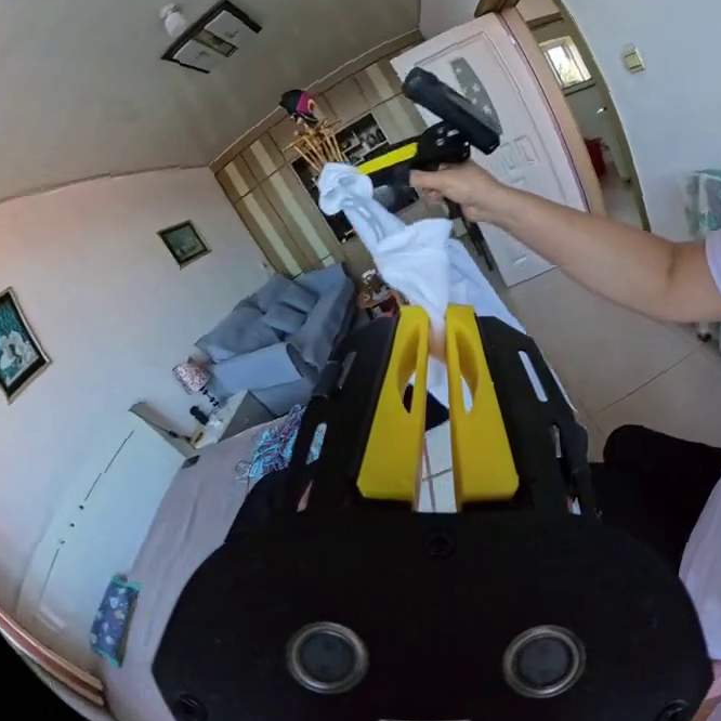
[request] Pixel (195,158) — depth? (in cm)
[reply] I'd say 311.6 cm.
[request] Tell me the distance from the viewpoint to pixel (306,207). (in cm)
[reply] About 359.6 cm.
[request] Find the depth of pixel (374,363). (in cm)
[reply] About 9.5 cm from the camera.
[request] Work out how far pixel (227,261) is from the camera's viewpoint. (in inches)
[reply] About 131.5 in.
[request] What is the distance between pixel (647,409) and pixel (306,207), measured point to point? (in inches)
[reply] Best guess: 156.8 in.
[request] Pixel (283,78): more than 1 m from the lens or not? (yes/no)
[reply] Yes
